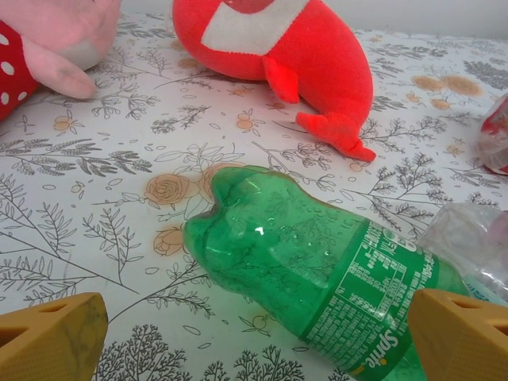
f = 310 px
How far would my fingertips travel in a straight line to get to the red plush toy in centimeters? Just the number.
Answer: 20.7
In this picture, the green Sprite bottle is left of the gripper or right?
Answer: right
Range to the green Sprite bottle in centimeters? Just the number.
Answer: 11.9
